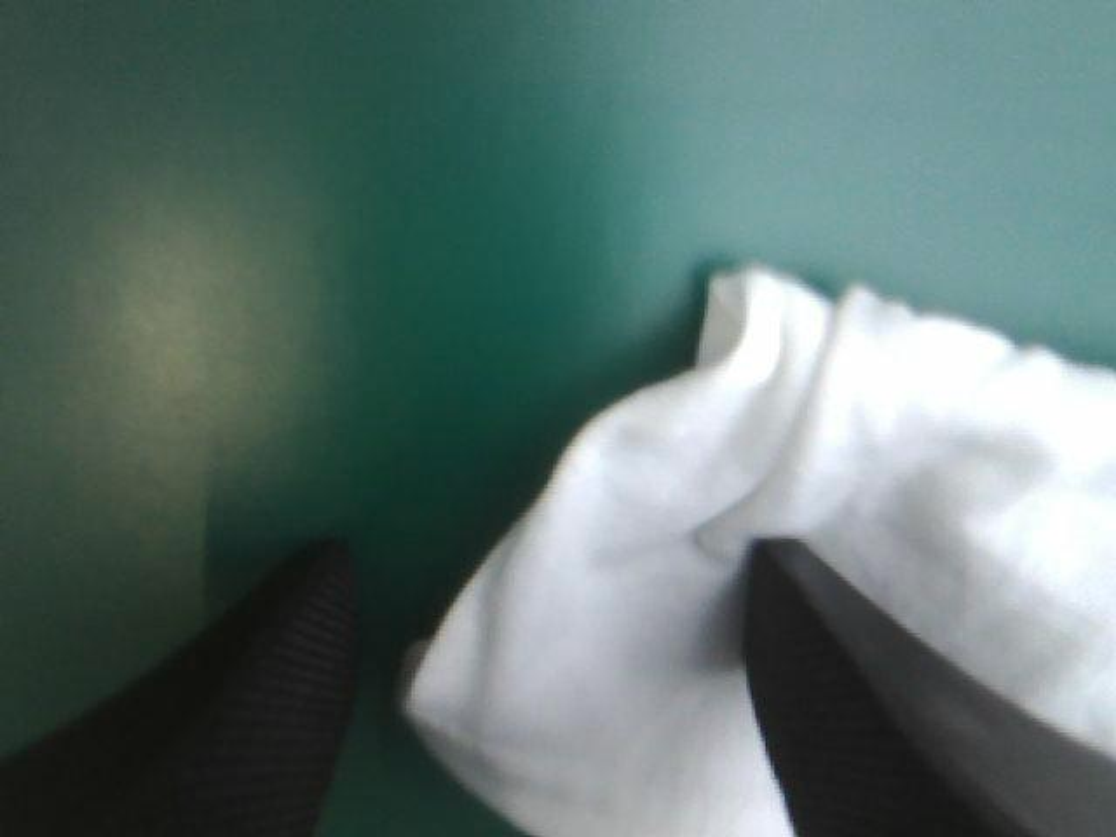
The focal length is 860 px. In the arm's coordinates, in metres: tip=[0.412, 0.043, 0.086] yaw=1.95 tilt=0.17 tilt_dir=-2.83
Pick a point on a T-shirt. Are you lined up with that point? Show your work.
T-shirt: pixel (905, 435)
Where the gripper would land: (562, 602)
Error right in the image ≈ 0.047 m
Error up in the image ≈ 0.022 m
Image right, in the arm's axes = (cos(yaw), sin(yaw)) = (cos(1.95), sin(1.95)) = (-0.370, 0.929)
Image up, in the arm's axes = (-sin(yaw), cos(yaw)) = (-0.929, -0.370)
Move = error right * image right + error up * image up = 0.047 * (-0.370, 0.929) + 0.022 * (-0.929, -0.370) = (-0.038, 0.036) m
Goal = tip + move = (0.412, 0.043) + (-0.038, 0.036) = (0.374, 0.079) m
Length of the move = sqrt((-0.038)^2 + 0.036^2) = 0.052 m
Lined up (within 0.02 m)? 0.052 >= 0.02, so no
